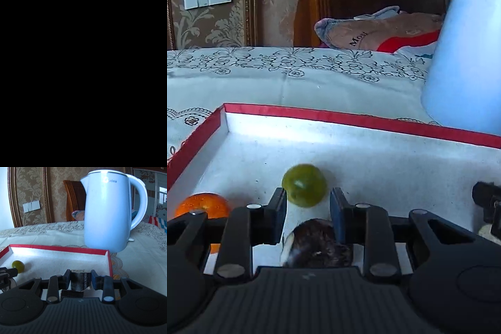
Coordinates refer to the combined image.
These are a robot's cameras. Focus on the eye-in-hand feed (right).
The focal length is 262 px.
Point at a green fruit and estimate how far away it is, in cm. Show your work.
Pixel: (305, 185)
Edge pixels: (296, 164), (313, 206)
Apparent size = sqrt((313 - 296)^2 + (206 - 164)^2) = 45 px
Physical size ≈ 3.3 cm
Depth = focal length * physical size / apparent size = 262 * 3.3 / 45 = 19.2 cm
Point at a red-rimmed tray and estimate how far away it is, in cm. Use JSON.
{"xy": [366, 123], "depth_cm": 24.2}
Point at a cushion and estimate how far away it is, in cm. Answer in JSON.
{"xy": [376, 34], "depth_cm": 94.2}
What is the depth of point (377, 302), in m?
0.048
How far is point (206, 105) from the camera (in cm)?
31.4
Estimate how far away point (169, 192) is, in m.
0.173
